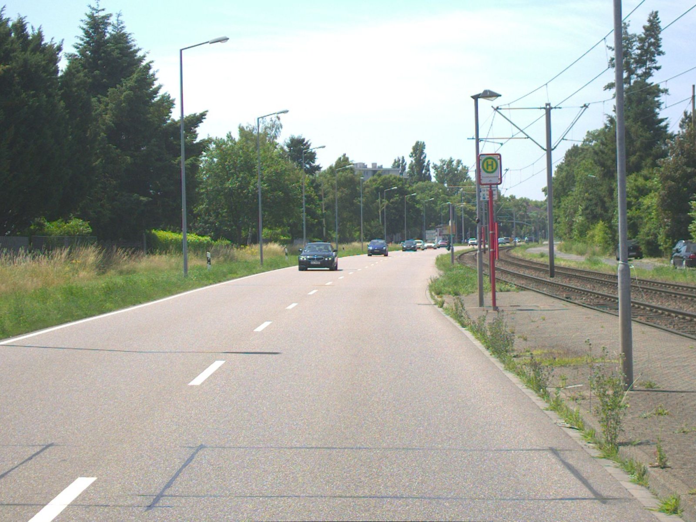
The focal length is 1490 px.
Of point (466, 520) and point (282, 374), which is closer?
point (466, 520)

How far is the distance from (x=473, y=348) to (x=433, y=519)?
498 inches

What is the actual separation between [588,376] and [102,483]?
7803 millimetres

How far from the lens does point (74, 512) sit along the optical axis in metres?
8.52

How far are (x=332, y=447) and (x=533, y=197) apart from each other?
100 ft

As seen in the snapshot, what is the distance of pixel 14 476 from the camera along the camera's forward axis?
383 inches

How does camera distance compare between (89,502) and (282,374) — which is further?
(282,374)

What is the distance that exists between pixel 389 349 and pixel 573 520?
40.4ft

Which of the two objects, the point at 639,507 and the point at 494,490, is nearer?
the point at 639,507

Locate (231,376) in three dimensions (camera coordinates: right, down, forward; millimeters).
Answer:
(-1305, 1282, 16663)

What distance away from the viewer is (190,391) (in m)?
15.0

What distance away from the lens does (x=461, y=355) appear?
20.0m

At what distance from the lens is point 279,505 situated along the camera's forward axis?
883 centimetres

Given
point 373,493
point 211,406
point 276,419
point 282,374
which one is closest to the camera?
point 373,493

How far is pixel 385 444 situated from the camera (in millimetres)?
11390

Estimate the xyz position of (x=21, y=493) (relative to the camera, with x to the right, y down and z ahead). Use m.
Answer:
(-1.96, 1.39, 8.99)

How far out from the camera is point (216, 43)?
52461 mm

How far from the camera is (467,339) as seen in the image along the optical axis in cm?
2265

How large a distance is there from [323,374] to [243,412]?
375 centimetres

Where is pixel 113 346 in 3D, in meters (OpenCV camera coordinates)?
(-3.32, 1.20, 21.16)

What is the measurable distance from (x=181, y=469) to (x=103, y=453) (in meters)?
0.96

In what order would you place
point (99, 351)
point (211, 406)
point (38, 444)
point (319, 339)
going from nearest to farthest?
1. point (38, 444)
2. point (211, 406)
3. point (99, 351)
4. point (319, 339)

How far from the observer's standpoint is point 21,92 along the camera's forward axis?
190ft
